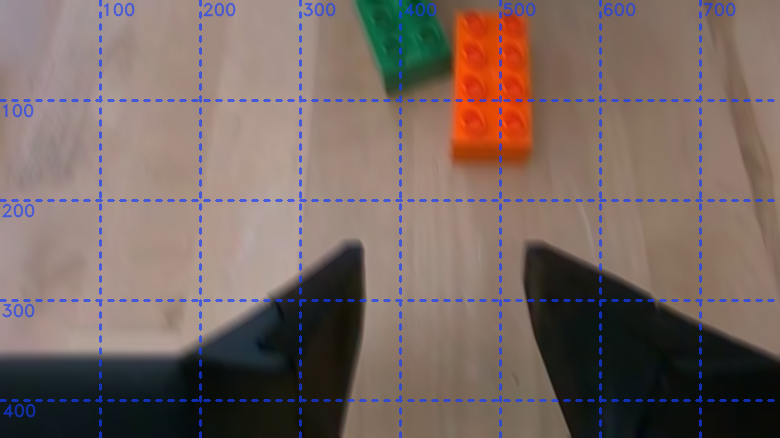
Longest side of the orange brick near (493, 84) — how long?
66 mm
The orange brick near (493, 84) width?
30 mm
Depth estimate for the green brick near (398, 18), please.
201 mm
